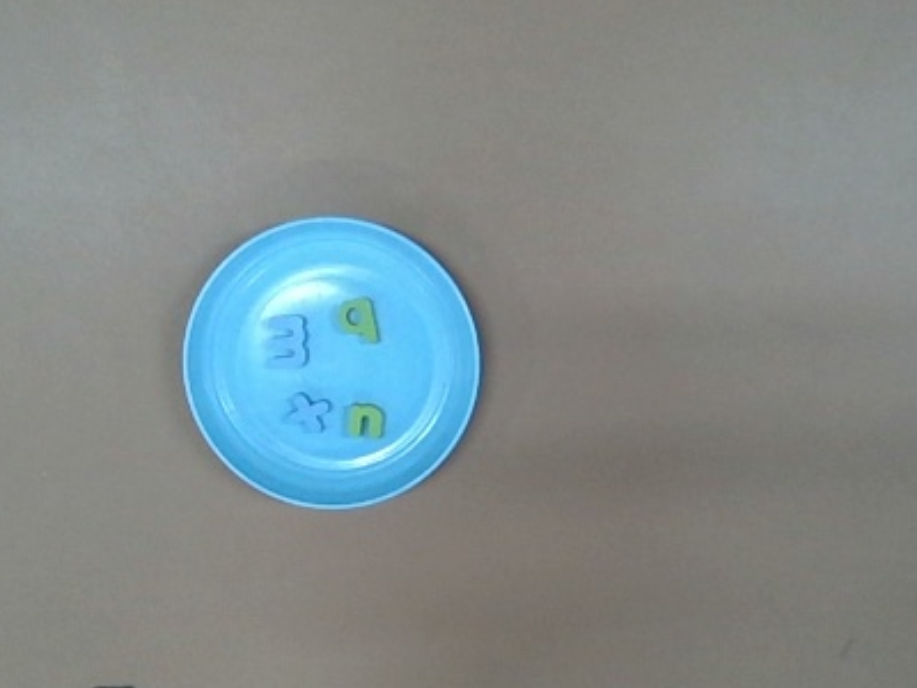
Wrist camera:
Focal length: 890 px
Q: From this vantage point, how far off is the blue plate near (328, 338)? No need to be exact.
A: Approximately 62 cm
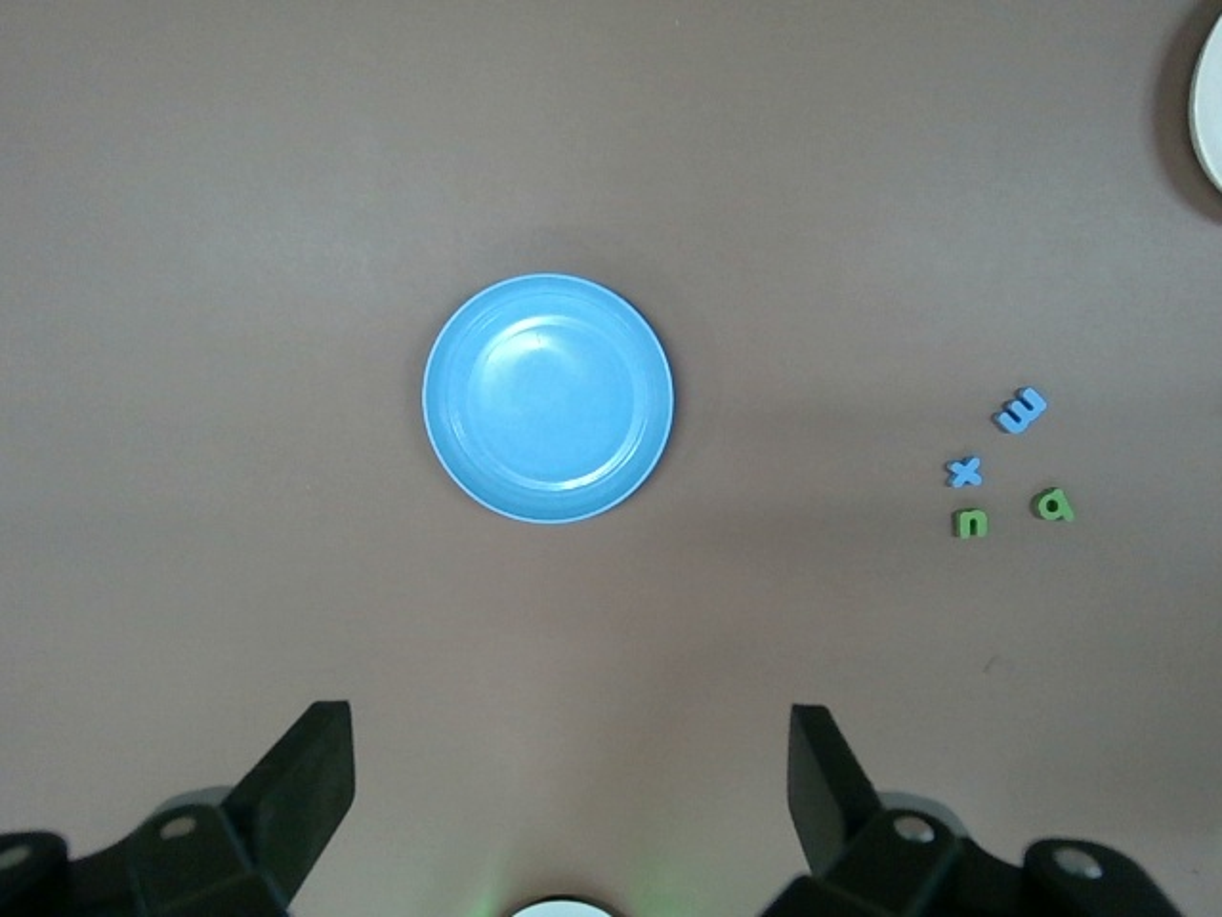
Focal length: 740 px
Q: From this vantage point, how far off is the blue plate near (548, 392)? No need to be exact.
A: Approximately 61 cm
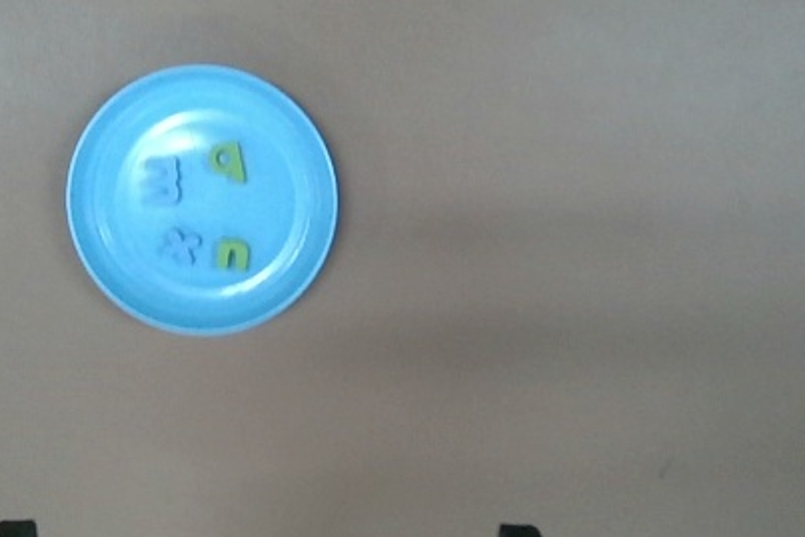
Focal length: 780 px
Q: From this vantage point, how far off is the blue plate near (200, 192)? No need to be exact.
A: Approximately 59 cm
